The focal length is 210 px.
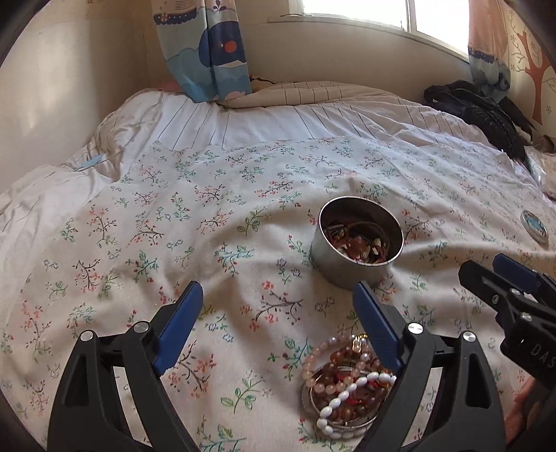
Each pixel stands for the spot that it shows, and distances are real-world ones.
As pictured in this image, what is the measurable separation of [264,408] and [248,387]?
0.022 meters

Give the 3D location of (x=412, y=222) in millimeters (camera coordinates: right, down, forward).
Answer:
(181, -6, 243)

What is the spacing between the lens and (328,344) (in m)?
0.165

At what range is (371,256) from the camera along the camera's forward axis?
0.723ft

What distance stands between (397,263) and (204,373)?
23.7cm

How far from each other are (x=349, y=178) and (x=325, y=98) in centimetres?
57.7

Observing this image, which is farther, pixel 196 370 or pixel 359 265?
pixel 359 265

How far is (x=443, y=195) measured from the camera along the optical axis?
0.942ft

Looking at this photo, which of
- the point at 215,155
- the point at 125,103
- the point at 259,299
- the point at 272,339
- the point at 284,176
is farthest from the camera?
the point at 125,103

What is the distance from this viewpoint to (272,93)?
72.1 cm

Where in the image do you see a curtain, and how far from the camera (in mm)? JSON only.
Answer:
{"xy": [209, 49], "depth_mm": 592}

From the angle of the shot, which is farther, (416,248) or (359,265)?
(416,248)

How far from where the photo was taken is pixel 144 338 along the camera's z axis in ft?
0.208

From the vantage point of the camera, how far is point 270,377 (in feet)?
0.476

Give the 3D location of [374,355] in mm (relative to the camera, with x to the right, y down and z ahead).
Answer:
(87, 115, 151)

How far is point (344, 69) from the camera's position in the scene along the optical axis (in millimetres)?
770

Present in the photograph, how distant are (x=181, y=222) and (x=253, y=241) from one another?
13.0cm

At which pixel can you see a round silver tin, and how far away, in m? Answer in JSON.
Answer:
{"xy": [356, 240], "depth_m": 0.236}

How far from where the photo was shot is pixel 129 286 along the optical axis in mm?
203
